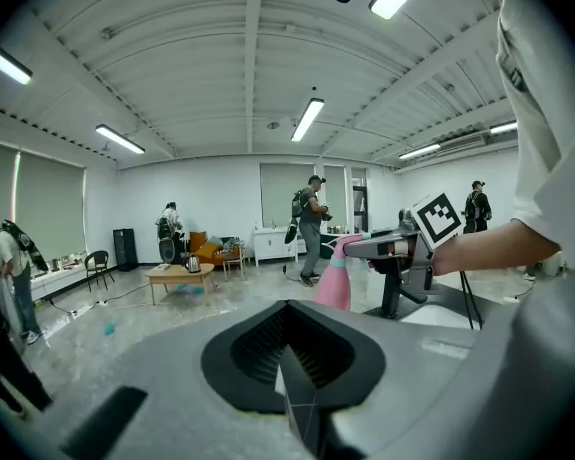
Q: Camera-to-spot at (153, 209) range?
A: 3.1 m.
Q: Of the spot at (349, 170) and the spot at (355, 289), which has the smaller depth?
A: The spot at (355, 289).
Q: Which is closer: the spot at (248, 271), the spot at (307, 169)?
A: The spot at (248, 271).
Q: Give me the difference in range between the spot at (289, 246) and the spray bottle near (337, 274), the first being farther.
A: 3.2 m.
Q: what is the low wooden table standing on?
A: the shiny grey floor
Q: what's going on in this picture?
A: it's a wide fisheye view of a bright white room where several people are standing around, with someone's arm and a handheld gripper close to the camera.
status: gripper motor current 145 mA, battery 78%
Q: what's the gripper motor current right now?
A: 145 mA
